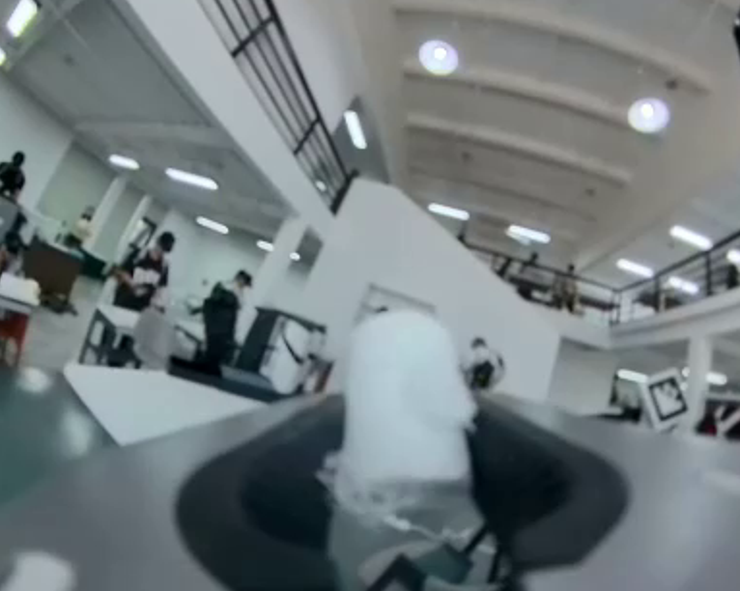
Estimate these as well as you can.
Report the depth value at the spot at (x=538, y=31). Give it in cm.

About 303 centimetres

Report the depth value at the spot at (x=464, y=51). Give it in cm.

About 399 centimetres

Report the depth value at the spot at (x=669, y=199). Give it in cm.

About 359 centimetres

Report the depth value at the spot at (x=329, y=327). Give it in cm.

About 430 centimetres

Report the depth value at the spot at (x=362, y=55). Give it in cm.

About 352 centimetres

Report the depth value at the spot at (x=437, y=2). Give it in cm.

About 315 centimetres

How far does the camera sit from the spot at (x=460, y=311)? Give it in cm.

About 408 centimetres

